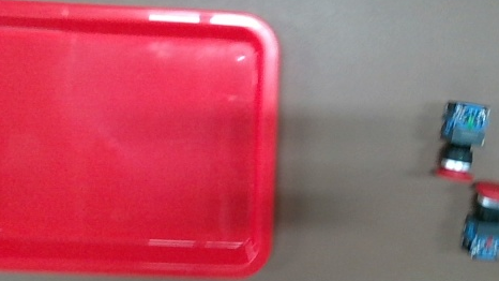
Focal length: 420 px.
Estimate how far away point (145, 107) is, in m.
0.418
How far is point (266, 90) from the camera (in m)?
0.392
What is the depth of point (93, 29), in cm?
39.3
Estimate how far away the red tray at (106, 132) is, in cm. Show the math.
Physical span ≈ 26.3 cm
Opposite edges: (103, 274), (113, 7)
Span in the image = sqrt((113 - 103)^2 + (274 - 7)^2) = 267 px
Depth = focal length * physical span / span in the image = 420 * 26.3 / 267 = 41.4 cm
